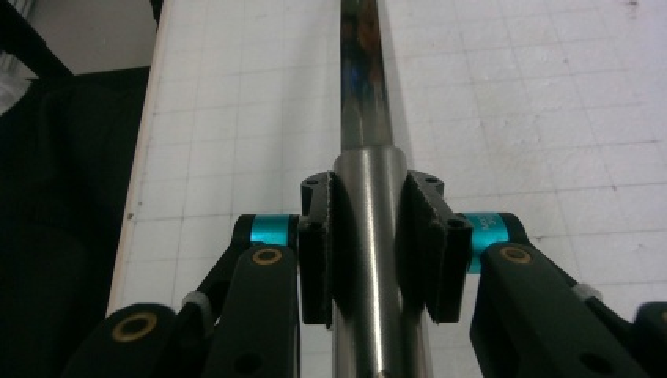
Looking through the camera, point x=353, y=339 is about 7.5 cm away.
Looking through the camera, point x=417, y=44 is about 18.2 cm away.
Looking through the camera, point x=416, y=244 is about 8.1 cm away.
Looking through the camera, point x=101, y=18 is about 122.9 cm away.
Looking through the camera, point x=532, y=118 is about 16.0 cm away.
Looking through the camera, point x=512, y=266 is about 6.1 cm away.
